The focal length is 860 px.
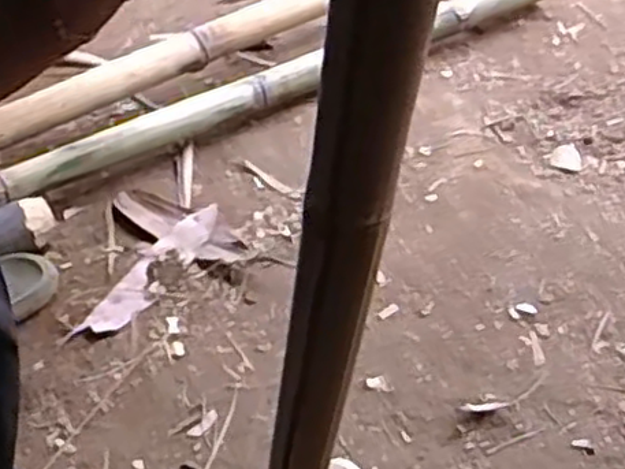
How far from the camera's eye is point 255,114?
135.4cm

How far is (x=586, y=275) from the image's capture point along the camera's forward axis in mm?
1083

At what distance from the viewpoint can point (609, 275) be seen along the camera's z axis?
1.082 m

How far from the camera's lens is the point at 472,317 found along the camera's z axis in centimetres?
104.5

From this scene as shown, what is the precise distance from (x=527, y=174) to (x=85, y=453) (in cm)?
72.4

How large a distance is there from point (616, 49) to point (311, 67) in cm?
56.2

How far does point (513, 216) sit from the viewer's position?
46.15 inches

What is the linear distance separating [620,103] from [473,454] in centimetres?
73.6

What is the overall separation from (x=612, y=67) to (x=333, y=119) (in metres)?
1.142

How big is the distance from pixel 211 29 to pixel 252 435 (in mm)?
700

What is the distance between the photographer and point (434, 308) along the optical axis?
1057mm

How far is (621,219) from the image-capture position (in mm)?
1177

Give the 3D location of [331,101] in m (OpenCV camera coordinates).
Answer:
(0.010, -0.067, 0.455)

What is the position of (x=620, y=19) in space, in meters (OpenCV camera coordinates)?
(0.545, -0.374, 1.568)

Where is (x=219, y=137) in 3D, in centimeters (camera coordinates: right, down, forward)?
(-14.0, -14.3, 132.3)

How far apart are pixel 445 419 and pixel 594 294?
268 mm

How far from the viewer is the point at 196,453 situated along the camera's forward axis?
0.904 m

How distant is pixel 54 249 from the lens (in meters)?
1.135
